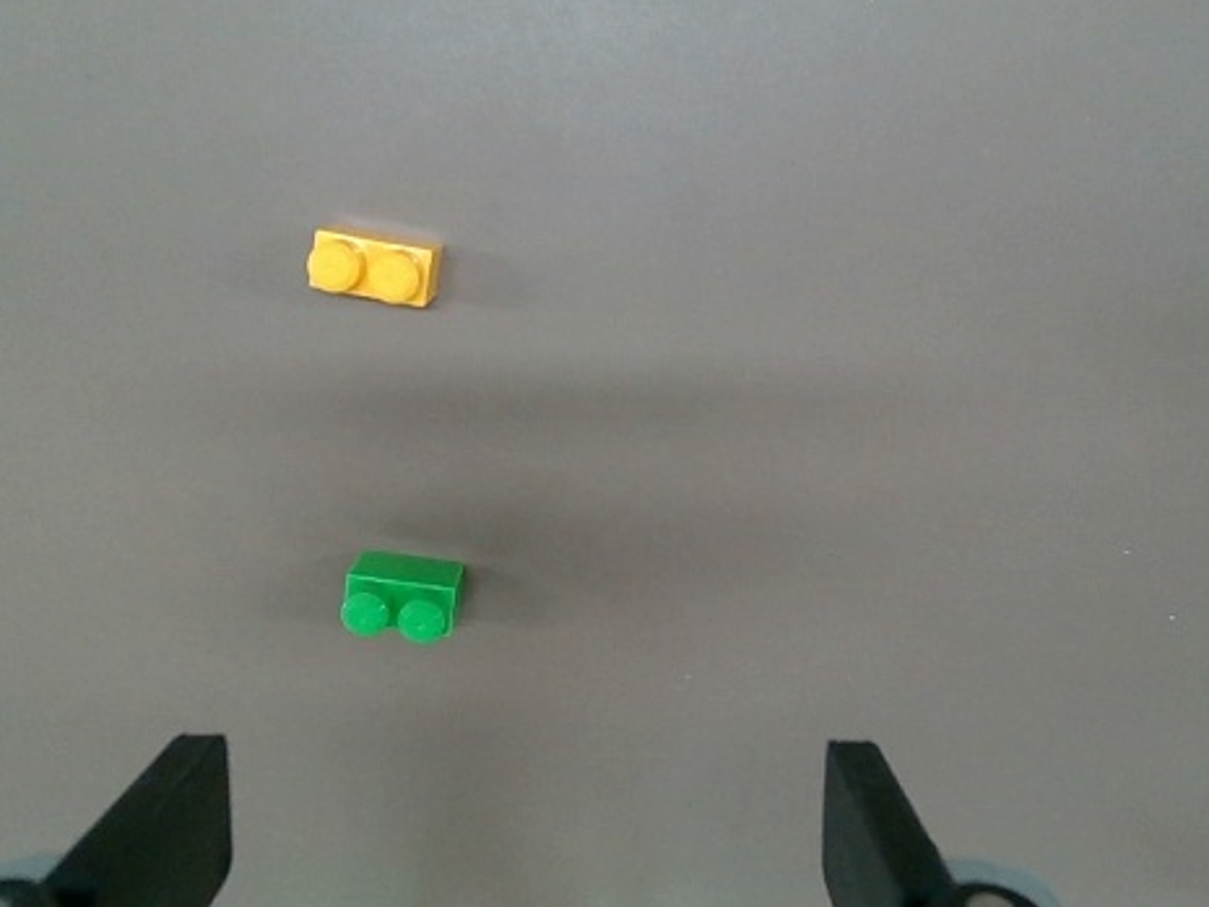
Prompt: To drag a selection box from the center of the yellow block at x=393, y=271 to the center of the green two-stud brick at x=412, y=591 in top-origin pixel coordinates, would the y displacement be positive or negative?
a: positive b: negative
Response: a

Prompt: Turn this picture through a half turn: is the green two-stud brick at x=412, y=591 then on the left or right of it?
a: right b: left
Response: a

